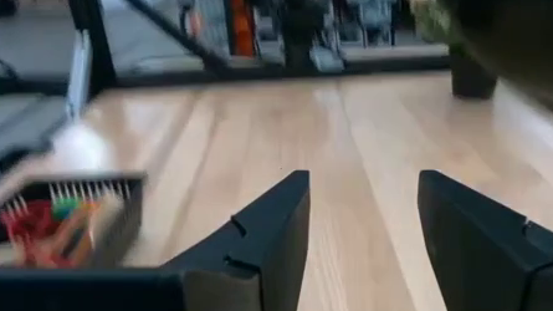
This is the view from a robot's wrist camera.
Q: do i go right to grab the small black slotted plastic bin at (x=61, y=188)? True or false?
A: false
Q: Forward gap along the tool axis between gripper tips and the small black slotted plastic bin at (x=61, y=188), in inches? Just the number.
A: 8.6
